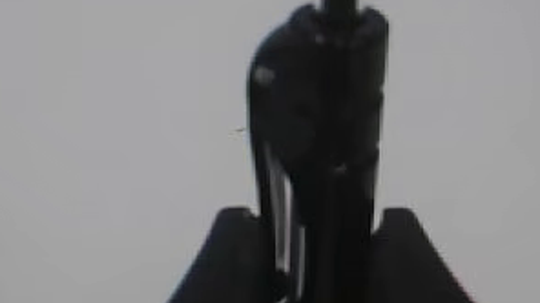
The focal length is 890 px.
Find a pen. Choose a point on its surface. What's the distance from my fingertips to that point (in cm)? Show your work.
Where the fingertips would meet: at (310, 235), depth ~ 12.1 cm
Pen: at (318, 68), depth ~ 10.1 cm
Ahead = object depth - fingertip depth = 10.1 - 12.1 = -2.0 cm
Right of the fingertips ~ 0.1 cm
Down from the fingertips ~ -2.3 cm
Total distance = sqrt(ahead**2 + right**2 + down**2) = sqrt((-2.0)**2 + 0.1**2 + (-2.3)**2) = 3.0 cm
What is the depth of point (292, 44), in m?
0.101
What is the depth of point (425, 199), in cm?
42.8
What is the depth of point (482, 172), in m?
0.446
